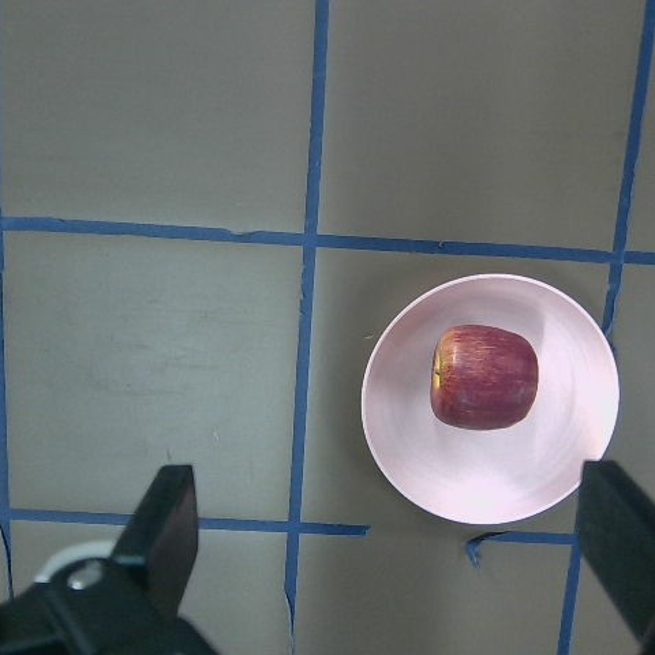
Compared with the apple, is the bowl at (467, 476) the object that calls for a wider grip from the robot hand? Yes
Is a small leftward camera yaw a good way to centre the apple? No
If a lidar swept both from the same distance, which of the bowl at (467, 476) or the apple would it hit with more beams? The bowl
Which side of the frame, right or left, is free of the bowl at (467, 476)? Left
